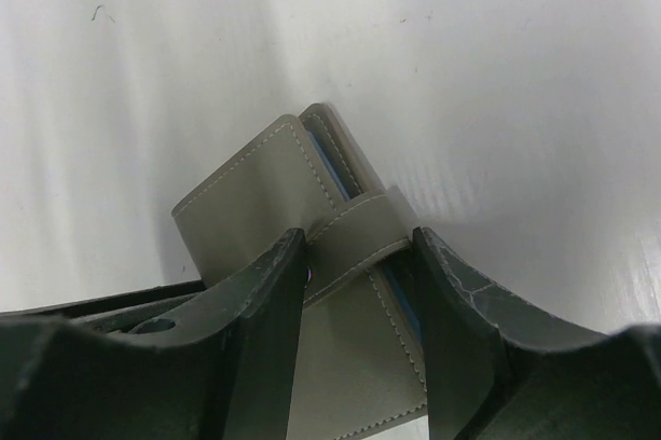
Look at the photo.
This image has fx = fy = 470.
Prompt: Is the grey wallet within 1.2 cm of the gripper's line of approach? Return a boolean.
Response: false

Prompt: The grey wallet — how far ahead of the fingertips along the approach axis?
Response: around 2.0 cm

